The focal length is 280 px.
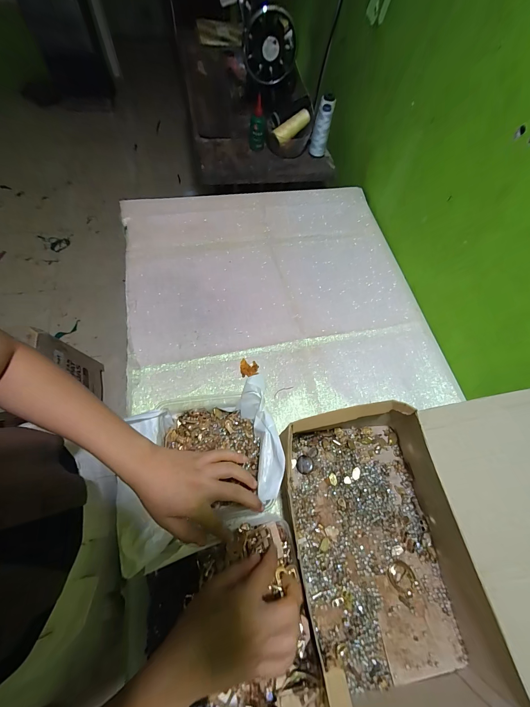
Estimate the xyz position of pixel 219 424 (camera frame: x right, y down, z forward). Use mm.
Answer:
(-71, 110, 430)

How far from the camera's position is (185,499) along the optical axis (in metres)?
0.303

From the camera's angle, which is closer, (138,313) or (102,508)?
(102,508)

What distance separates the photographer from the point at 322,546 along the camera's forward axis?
0.395 metres

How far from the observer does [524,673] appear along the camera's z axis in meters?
0.275

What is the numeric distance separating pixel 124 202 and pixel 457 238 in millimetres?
703

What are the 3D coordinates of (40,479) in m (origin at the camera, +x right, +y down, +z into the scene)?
(-0.213, 0.119, 0.261)

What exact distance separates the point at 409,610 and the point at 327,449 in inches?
8.93

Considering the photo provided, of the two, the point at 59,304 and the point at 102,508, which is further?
the point at 59,304

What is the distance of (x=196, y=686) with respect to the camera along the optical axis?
23.2 centimetres

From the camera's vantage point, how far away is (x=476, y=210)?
1.443ft

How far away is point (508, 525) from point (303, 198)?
72.8 cm

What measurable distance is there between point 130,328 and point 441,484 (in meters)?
0.555

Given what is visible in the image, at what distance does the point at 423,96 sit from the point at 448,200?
194 millimetres

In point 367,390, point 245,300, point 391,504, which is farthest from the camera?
point 245,300

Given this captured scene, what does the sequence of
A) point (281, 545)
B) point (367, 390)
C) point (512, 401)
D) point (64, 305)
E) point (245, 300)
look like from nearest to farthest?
point (281, 545) → point (512, 401) → point (367, 390) → point (245, 300) → point (64, 305)

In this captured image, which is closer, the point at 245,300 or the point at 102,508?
the point at 102,508

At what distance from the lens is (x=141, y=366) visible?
49.7 cm

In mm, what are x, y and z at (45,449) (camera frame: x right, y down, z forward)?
(-228, 100, 287)

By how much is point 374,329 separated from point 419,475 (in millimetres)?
281

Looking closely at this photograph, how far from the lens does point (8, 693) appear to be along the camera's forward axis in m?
0.266

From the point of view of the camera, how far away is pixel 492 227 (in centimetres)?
41.9

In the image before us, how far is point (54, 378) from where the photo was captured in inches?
12.34
